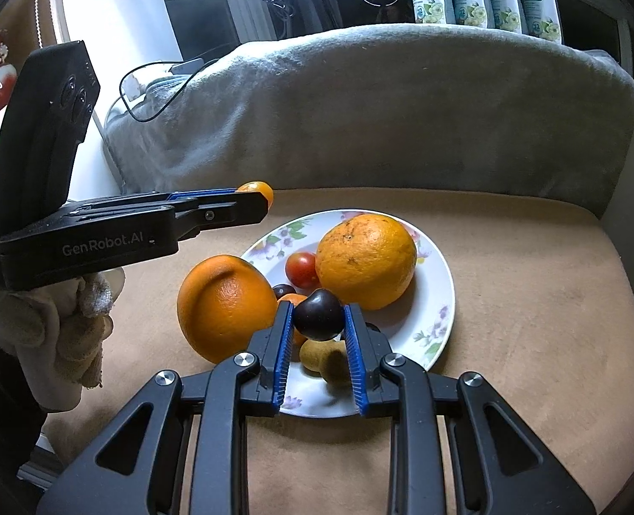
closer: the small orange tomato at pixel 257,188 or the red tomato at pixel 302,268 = small orange tomato
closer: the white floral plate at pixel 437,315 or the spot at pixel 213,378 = spot at pixel 213,378
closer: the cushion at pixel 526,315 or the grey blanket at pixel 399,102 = cushion
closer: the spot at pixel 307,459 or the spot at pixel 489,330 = spot at pixel 307,459
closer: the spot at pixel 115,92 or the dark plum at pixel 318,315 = dark plum at pixel 318,315
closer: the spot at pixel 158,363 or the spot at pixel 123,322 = spot at pixel 158,363
